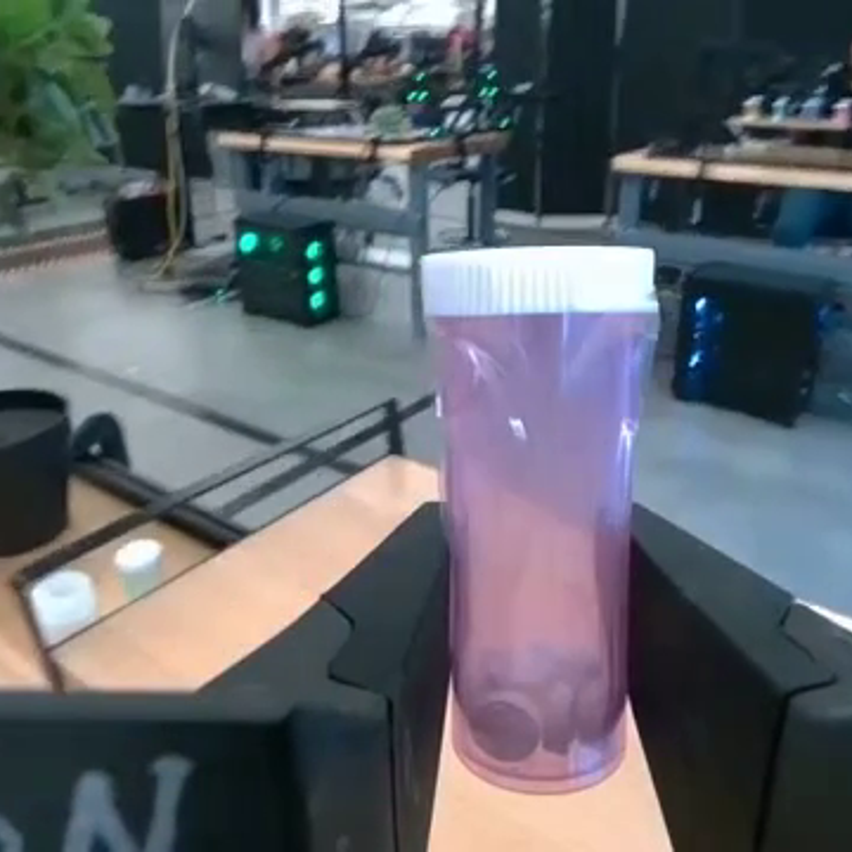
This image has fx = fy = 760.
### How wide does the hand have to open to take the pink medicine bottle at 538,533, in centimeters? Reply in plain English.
The pink medicine bottle at 538,533 measures 2.1 cm across.

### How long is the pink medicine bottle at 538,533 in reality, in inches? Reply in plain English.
The span of the pink medicine bottle at 538,533 along its longest direction is 2.5 in.

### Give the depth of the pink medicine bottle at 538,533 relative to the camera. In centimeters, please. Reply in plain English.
From where the picture was taken, the pink medicine bottle at 538,533 is about 8.5 cm away.

